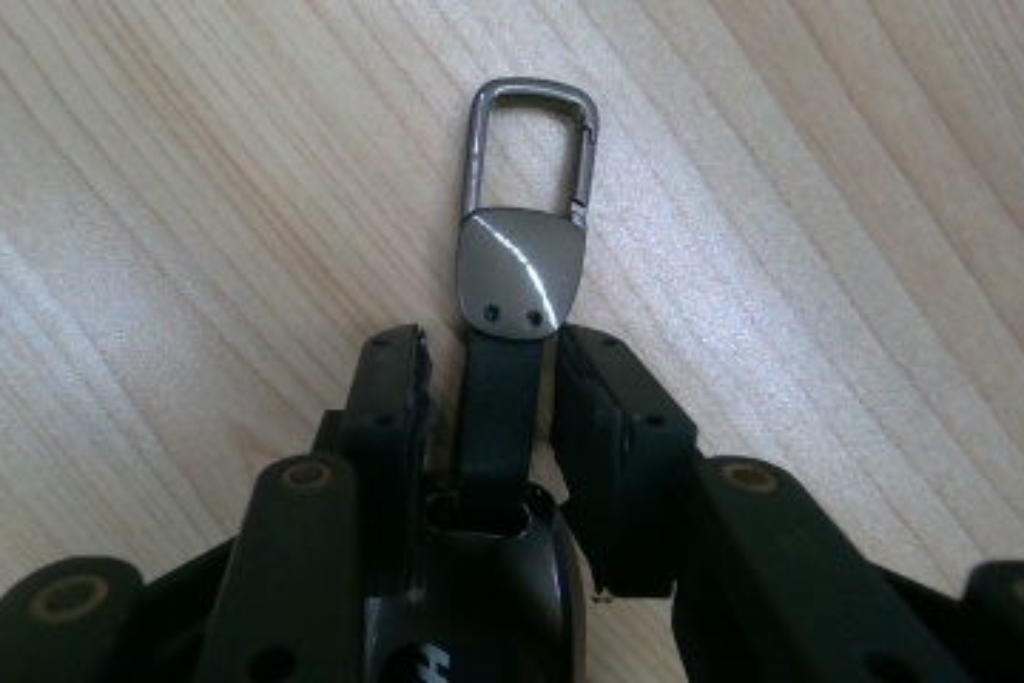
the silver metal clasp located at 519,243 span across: 2.0 cm.
